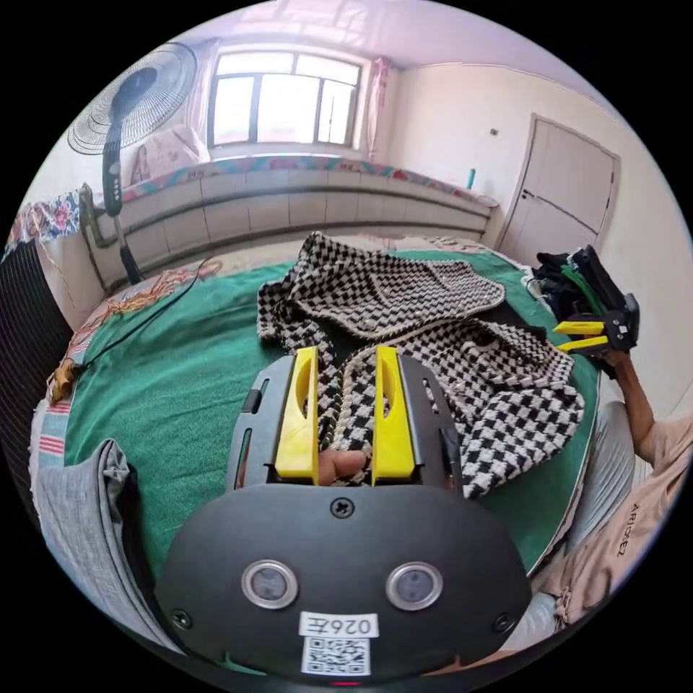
1. Depth to point (442, 221), please.
Depth: 58.6 in.
2. Please determine how far apart point (442, 221) and point (479, 238) are.
About 34.5 in, straight-line.
3. Which one is closer to the lens, point (479, 238) or point (437, 225), in this image?
Point (437, 225) is nearer.
4. Has point (327, 291) got more than 24 in of space between it and the camera? Yes or no?
no
5. Distance between point (326, 221) and point (338, 258) please
Roughly 34.9 in.
6. Which is nearer to the camera, would you say: point (338, 258) or point (385, 471)?
Pretty sure it's point (385, 471).
7. Between point (327, 291) and point (437, 225), how far is it?
Around 67.2 in.
